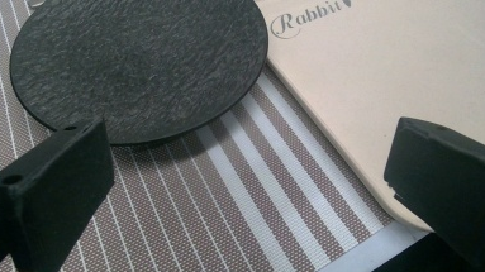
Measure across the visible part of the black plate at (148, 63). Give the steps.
Actual span ~ 19.0 cm
Edge pixels: (10, 72), (260, 72)
Apparent span = 260 - 10 = 250 px
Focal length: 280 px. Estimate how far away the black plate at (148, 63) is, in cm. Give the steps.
Distance = focal length * actual span / apparent span = 280 * 19.0 / 250 = 21.3 cm
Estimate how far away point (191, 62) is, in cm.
22.5
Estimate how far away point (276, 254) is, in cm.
17.2
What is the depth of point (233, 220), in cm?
18.1
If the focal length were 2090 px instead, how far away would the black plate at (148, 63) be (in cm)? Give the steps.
Distance = focal length * actual span / apparent span = 2090 * 19.0 / 250 = 158.8 cm
